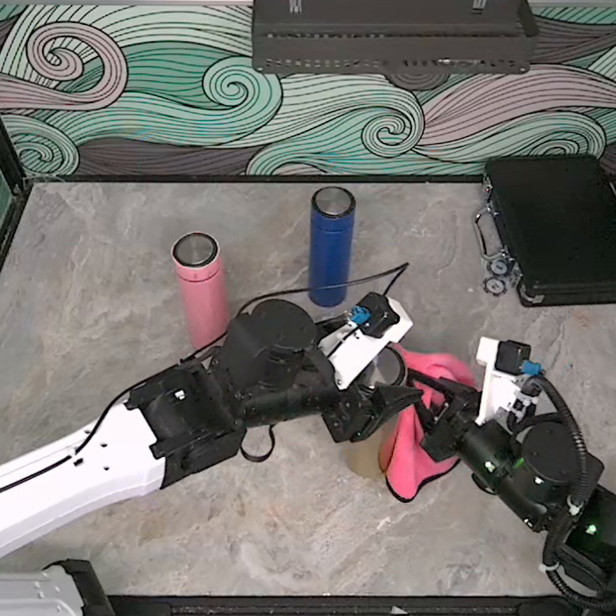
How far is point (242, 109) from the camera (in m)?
1.170
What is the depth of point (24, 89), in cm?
113.8
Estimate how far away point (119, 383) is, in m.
0.969
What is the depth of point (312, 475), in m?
0.876
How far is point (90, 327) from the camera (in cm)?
103.1
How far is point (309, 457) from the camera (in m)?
0.897
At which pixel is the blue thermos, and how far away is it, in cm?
(330, 207), 90.1 cm
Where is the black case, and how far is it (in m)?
(542, 206), 1.153 m
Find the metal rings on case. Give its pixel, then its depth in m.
(490, 237), 1.146 m
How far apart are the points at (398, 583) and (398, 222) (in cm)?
59.5
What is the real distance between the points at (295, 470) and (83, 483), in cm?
46.2
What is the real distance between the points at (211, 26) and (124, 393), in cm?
68.9
